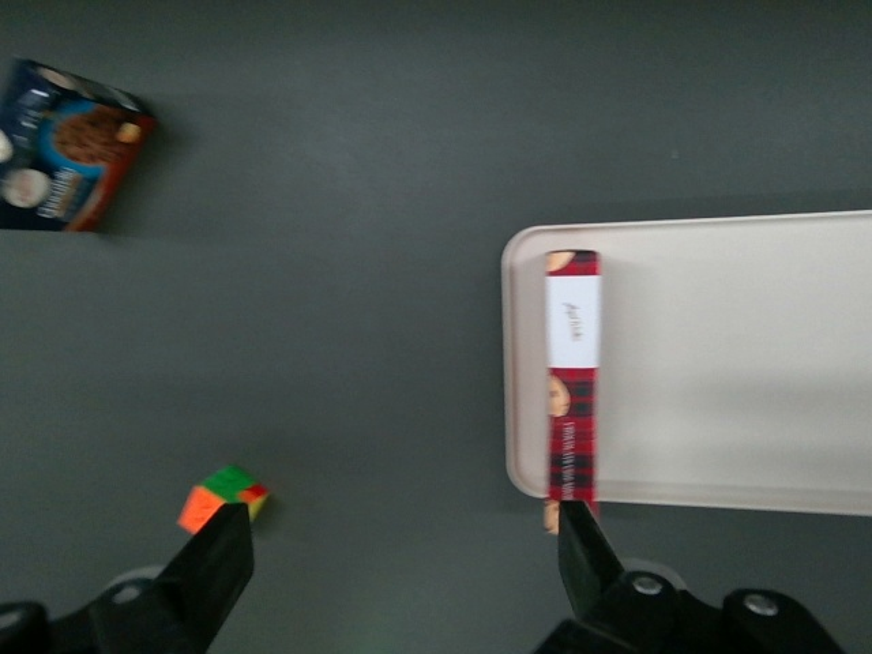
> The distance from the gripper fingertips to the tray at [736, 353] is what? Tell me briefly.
Straight-line range from the fingertips to the tray at [736, 353]: 395mm.
